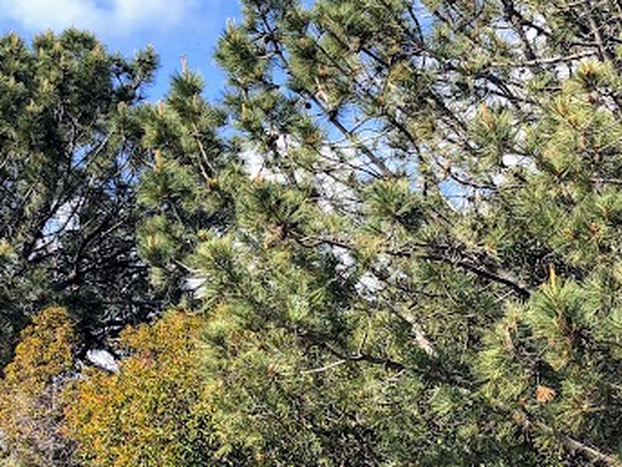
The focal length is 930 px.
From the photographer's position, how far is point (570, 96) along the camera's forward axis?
280 inches

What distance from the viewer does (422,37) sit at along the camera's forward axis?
964 cm

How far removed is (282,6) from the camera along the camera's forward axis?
10.2m

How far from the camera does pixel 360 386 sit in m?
8.55

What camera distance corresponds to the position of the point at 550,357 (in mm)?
6642

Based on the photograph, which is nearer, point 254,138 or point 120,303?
point 254,138

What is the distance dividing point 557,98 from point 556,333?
5.82 feet

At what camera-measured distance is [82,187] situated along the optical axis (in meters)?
17.4

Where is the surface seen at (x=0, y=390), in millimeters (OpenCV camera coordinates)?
(-4263, 2141, 12367)

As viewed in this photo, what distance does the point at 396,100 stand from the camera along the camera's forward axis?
929 centimetres

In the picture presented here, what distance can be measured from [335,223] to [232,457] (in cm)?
321

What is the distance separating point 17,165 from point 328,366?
10669 millimetres

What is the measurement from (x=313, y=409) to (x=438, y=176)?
99.7 inches

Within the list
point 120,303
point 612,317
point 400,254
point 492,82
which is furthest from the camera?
point 120,303

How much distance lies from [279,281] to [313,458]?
2.55 metres

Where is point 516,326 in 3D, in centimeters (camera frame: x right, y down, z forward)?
(152, 71, 705)

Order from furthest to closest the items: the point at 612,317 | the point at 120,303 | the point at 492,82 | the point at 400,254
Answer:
the point at 120,303 → the point at 492,82 → the point at 400,254 → the point at 612,317

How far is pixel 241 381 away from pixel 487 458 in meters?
2.50

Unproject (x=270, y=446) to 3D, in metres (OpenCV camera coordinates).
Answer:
(-0.43, 2.27, 9.72)

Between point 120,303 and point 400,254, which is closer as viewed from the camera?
point 400,254

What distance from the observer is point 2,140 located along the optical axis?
54.7 ft

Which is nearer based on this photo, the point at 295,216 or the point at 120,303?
the point at 295,216

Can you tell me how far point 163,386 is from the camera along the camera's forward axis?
1063 cm
